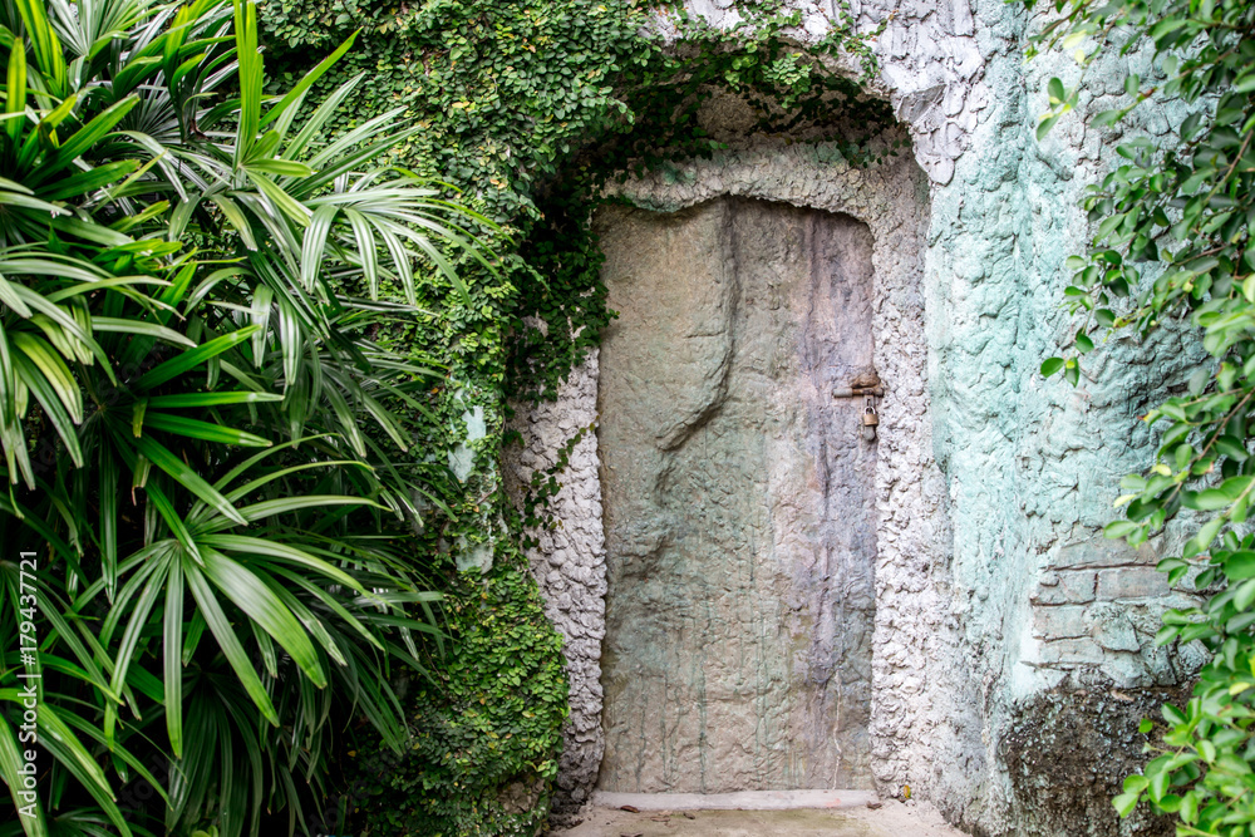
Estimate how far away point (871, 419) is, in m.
4.035
